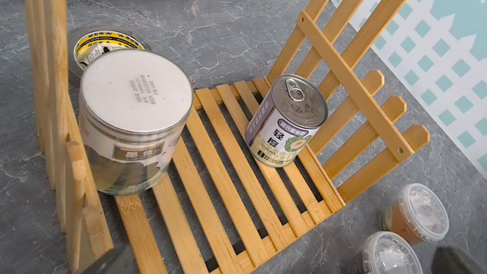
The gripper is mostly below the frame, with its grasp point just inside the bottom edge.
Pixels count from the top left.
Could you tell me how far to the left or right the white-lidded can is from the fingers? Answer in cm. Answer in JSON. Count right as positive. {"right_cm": -11.1}
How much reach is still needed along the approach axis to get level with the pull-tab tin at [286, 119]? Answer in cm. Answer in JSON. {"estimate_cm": 22.7}
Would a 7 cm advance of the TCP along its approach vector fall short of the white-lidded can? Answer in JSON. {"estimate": true}
